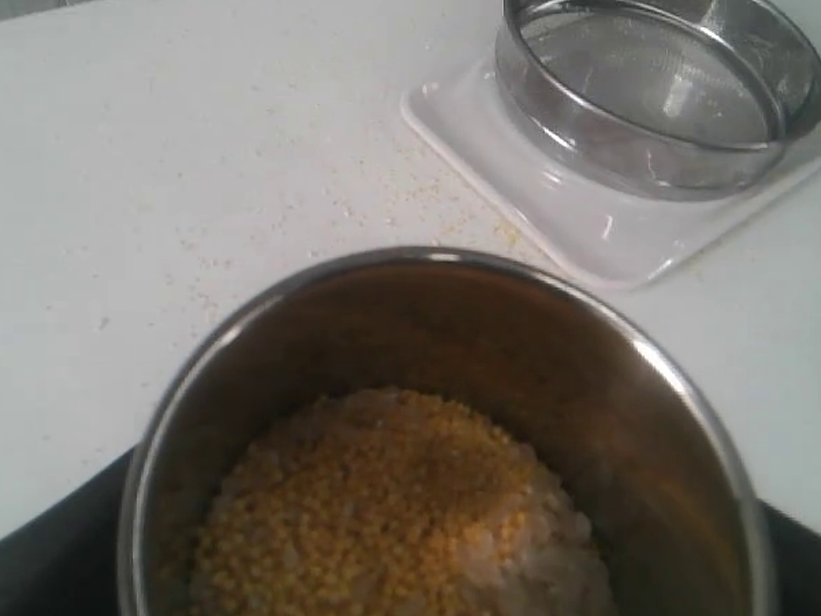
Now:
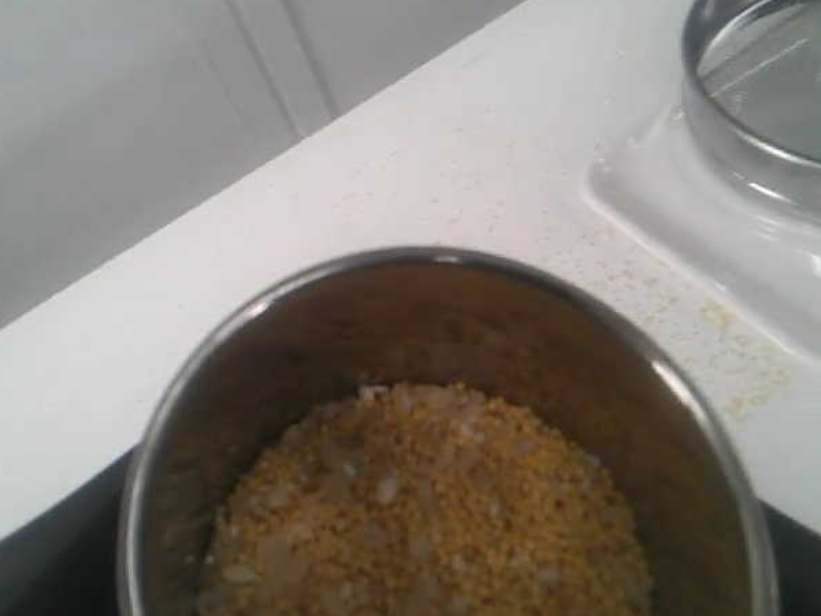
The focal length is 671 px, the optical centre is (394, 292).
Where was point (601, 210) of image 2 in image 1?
[418, 129]
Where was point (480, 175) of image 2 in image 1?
[305, 78]
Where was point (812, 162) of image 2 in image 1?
[601, 110]
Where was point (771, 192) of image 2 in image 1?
[561, 140]
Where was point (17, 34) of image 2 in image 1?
out of view
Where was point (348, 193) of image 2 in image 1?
[156, 61]
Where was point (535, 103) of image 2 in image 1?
[365, 30]
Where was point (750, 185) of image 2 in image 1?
[545, 131]
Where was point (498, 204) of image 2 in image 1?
[321, 107]
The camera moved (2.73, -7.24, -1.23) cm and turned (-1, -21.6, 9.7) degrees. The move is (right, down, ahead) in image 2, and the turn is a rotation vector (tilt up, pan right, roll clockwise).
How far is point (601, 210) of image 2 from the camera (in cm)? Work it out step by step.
Same point in image 1: (418, 129)
Lens distortion: small
Without the rotation = (418, 129) rotated by (1, 21.6, -9.7) degrees = (654, 78)
Parallax in y = 78 - 210 = -132 px
Pixels from centre = 78 - 292 = -214 px
Depth = (focal length * move down - pixels from centre * move ahead) / parallax = (671 * (-7.24) - (-214) * (-1.23)) / (-132) = (-4858.04 - 263.22) / (-132) = -5121.26 / (-132) = 38.8 cm
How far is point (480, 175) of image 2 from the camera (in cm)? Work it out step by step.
Same point in image 1: (305, 78)
Lens distortion: small
Without the rotation = (305, 78) rotated by (1, 21.6, -9.7) degrees = (524, 59)
Parallax in y = 59 - 175 = -116 px
Pixels from centre = 59 - 292 = -233 px
Depth = (focal length * move down - pixels from centre * move ahead) / parallax = (671 * (-7.24) - (-233) * (-1.23)) / (-116) = (-4858.04 - 286.59) / (-116) = -5144.63 / (-116) = 44.4 cm
